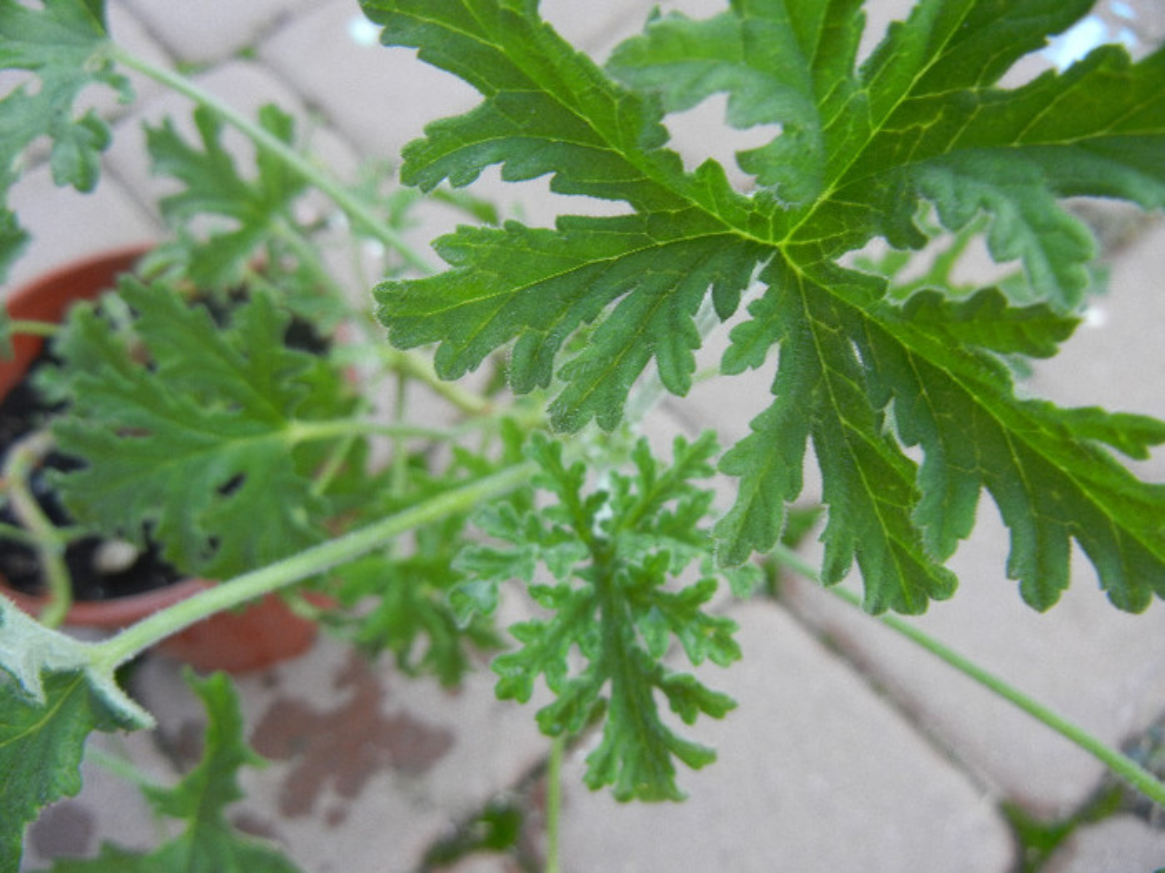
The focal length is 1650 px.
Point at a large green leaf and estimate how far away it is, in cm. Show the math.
Position in the image: (197, 433)
Edges: (77, 310), (313, 542)
Size in the image = √((313 − 77)² + (542 − 310)²) = 331 px
True size ≈ 5.3 cm
Depth = focal length × true size ÷ size in the image = 1650 × 5.3 ÷ 331 = 26.4 cm
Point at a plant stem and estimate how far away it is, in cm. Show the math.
Position in the image: (303, 566)
Edges: (94, 655), (533, 466)
Size in the image = √((533 − 94)² + (655 − 466)²) = 478 px
True size ≈ 6.7 cm
Depth = focal length × true size ÷ size in the image = 1650 × 6.7 ÷ 478 = 23.1 cm
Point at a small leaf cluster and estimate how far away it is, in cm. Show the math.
Position in the image: (611, 607)
Edges: (561, 444), (641, 797)
Size in the image = √((641 − 561)² + (797 − 444)²) = 362 px
True size ≈ 5.0 cm
Depth = focal length × true size ÷ size in the image = 1650 × 5.0 ÷ 362 = 22.8 cm
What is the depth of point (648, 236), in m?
0.202
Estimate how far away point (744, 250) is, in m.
0.205
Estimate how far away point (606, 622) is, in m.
0.232
